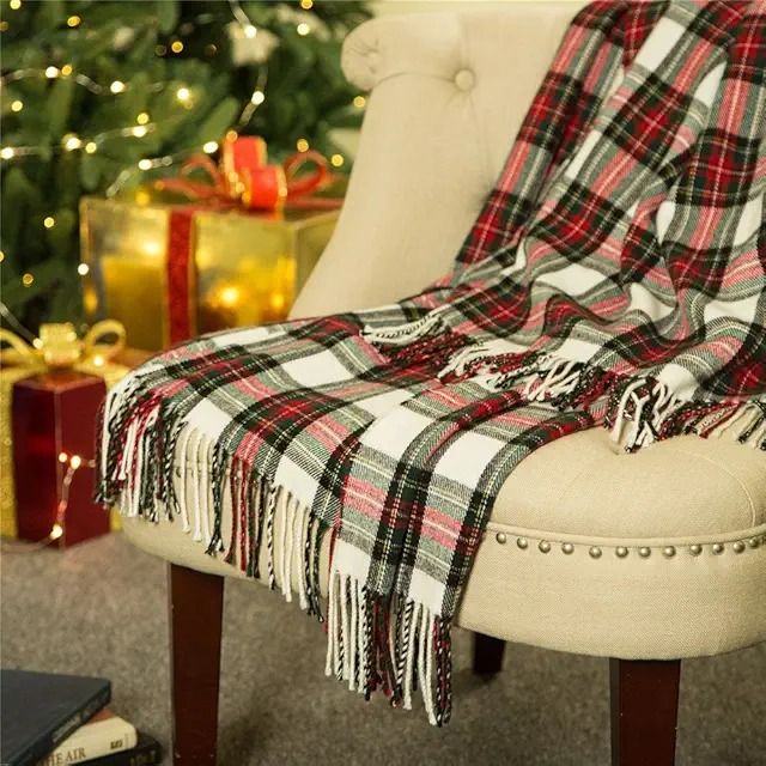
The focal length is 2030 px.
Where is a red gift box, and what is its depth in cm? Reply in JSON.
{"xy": [50, 454], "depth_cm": 251.3}
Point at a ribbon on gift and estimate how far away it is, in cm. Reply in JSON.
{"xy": [255, 178], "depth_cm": 262.4}
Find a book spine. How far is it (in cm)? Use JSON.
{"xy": [93, 745], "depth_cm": 197.5}
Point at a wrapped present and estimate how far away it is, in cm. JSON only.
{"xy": [207, 247], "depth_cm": 260.1}
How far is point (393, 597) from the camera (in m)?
1.801
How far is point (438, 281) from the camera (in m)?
2.139
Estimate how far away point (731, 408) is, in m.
1.859
